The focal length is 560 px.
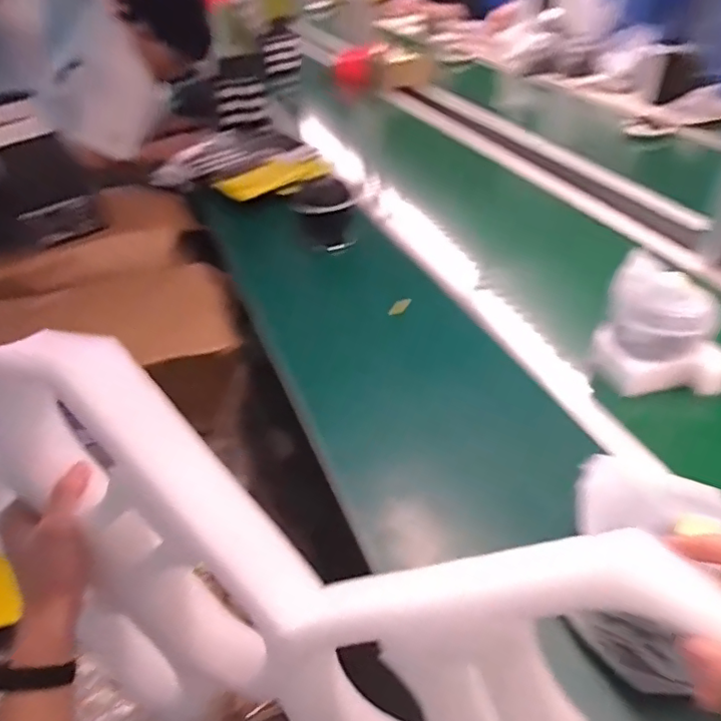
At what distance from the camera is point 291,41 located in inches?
91.53

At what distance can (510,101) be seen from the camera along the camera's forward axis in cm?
234.3

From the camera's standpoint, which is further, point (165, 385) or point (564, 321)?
point (564, 321)

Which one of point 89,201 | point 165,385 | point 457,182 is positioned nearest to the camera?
point 165,385

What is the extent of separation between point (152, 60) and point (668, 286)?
1418 millimetres

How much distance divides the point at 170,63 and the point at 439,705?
178.8 centimetres

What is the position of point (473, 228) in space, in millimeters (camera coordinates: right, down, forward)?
(394, -430, 1994)

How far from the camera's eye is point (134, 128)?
163.0 centimetres

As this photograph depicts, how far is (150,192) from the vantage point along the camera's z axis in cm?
145.1

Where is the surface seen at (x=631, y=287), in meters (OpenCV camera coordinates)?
(0.381, -0.096, 0.793)

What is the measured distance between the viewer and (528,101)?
224.9 cm

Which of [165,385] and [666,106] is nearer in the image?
[165,385]

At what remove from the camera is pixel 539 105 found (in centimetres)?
222.2

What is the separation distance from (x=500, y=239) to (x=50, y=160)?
4.309ft

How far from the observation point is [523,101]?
2.268 meters

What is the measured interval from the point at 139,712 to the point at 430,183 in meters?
1.757

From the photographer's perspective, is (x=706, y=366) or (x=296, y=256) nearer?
(x=706, y=366)

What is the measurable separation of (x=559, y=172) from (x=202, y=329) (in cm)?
101.4

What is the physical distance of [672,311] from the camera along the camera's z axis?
0.764m

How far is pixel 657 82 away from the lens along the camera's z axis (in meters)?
1.828

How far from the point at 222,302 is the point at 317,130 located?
174.1cm

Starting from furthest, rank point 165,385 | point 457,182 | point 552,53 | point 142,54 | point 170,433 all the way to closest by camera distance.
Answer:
point 552,53
point 457,182
point 142,54
point 165,385
point 170,433

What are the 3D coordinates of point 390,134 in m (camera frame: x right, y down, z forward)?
(0.108, -0.708, 1.971)
